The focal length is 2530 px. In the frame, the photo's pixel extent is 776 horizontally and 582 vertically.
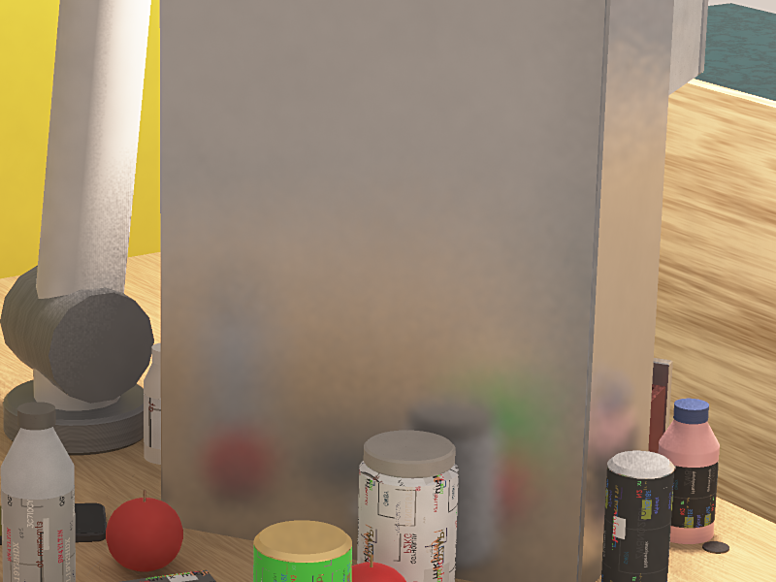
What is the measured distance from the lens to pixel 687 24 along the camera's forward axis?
7.157ft

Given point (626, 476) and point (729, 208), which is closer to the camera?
point (626, 476)

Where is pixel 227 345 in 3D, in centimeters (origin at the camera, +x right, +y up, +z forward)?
(-13.5, -4.6, 212.9)

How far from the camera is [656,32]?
2.053 meters

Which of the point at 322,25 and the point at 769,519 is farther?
the point at 769,519

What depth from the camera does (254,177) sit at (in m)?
2.077

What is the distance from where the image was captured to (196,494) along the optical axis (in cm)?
218.0

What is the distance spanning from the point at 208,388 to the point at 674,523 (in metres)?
0.419

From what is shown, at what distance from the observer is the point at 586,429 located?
2026 millimetres

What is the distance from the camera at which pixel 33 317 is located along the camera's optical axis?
2.349m

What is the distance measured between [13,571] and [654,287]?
0.589 metres

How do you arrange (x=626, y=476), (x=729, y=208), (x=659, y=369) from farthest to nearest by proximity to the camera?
(x=729, y=208) → (x=659, y=369) → (x=626, y=476)

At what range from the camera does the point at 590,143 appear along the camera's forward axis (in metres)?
1.956

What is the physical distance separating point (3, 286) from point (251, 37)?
2.953 ft

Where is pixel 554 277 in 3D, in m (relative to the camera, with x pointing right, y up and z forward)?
(0.131, 0.010, 1.998)

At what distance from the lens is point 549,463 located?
2043mm

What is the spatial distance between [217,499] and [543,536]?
0.970 ft
